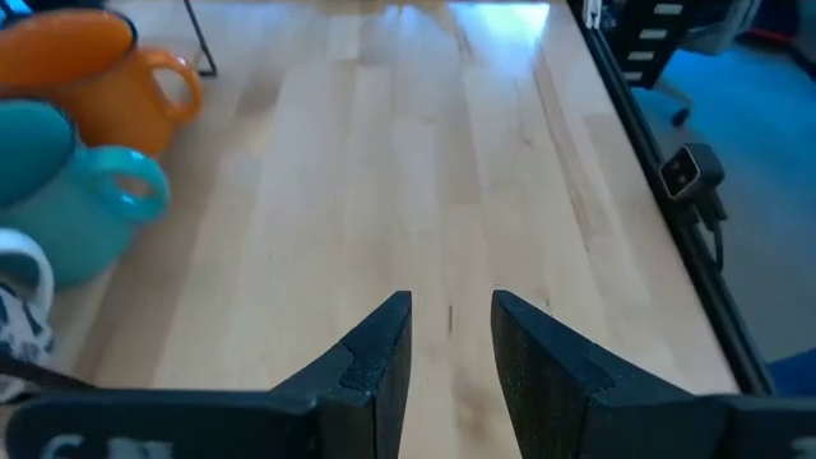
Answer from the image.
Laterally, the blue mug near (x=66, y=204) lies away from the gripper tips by 251 millimeters left.
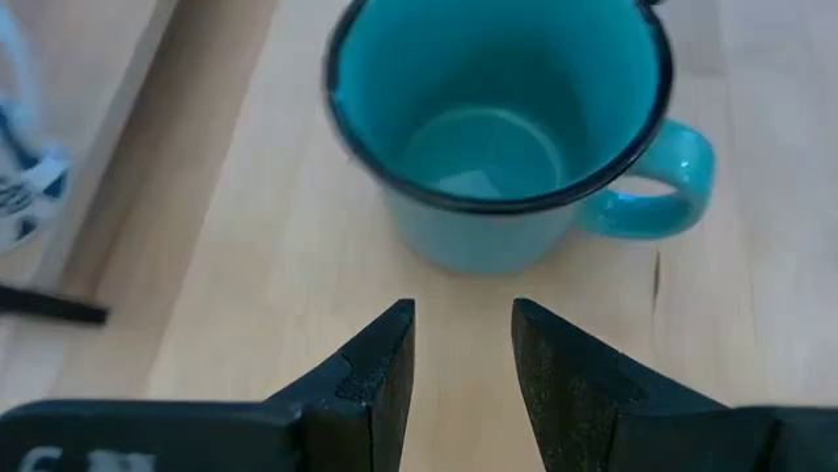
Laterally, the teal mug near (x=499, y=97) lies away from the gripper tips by 26 millimeters right.
